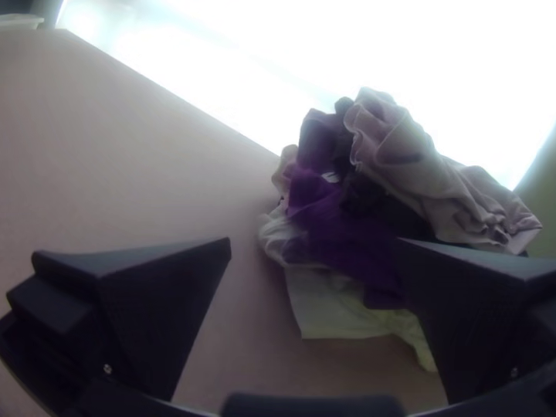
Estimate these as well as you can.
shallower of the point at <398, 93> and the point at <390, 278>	the point at <390, 278>
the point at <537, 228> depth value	21.6 cm
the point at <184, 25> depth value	58.3 cm
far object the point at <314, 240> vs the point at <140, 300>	the point at <314, 240>
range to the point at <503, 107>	48.4 cm
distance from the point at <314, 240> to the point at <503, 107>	69.4 cm
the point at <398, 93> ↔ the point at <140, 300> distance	66.6 cm
